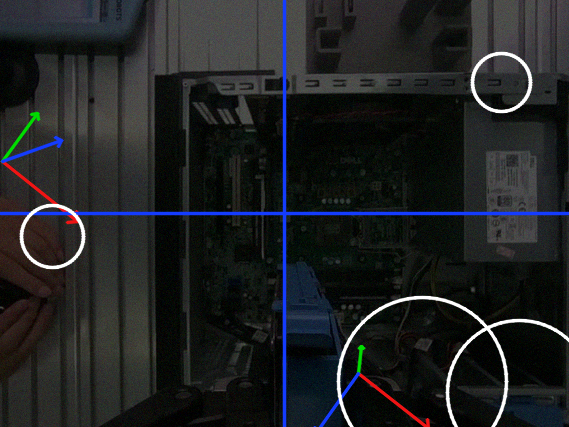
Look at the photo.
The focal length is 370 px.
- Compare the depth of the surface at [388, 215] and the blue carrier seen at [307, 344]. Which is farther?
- The surface at [388, 215]
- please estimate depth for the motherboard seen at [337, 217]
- About 447 mm
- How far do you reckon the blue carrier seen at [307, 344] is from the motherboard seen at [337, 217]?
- About 328 mm
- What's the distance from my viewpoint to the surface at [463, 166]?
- About 312 mm
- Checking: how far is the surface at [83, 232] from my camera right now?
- About 472 mm
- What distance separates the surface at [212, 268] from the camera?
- About 448 mm
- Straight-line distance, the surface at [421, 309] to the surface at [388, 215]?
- About 126 mm
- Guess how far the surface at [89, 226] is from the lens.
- About 473 mm
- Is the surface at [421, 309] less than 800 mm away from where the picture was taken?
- Yes
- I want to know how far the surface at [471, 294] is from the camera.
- About 455 mm
